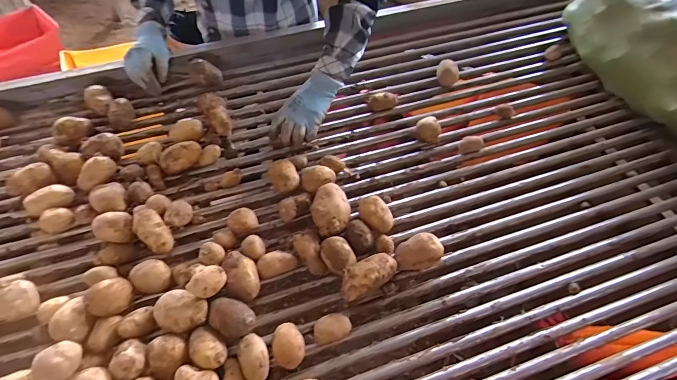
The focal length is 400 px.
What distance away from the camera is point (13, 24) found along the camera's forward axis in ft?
4.551

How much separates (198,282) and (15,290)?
0.995ft

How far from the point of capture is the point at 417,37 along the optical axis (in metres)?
1.119

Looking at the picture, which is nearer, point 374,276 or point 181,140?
point 374,276

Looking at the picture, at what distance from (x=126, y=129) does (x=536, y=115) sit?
0.969m

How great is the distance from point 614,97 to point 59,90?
1.327 m

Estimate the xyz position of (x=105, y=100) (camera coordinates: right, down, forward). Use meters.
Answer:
(-0.507, -0.195, 0.864)

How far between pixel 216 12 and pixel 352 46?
40.4cm

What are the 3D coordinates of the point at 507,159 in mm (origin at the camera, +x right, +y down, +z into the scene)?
(369, -67, 865)

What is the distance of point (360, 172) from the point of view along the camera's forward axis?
2.697 ft

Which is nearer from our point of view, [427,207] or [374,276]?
[374,276]

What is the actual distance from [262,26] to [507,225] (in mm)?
736

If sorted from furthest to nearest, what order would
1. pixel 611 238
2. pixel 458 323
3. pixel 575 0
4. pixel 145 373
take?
pixel 575 0
pixel 611 238
pixel 458 323
pixel 145 373

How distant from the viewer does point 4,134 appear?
84.7 cm

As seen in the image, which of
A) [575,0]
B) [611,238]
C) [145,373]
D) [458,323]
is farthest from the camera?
[575,0]

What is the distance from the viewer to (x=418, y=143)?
0.873m

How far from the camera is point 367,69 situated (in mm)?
1073

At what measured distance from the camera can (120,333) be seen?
59.1 centimetres

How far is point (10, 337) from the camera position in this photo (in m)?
0.641

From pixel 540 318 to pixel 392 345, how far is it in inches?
10.09

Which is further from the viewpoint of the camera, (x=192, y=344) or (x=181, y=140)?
(x=181, y=140)

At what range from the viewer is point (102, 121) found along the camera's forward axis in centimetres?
89.2

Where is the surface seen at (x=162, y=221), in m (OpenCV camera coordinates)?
(-0.306, 0.055, 0.690)
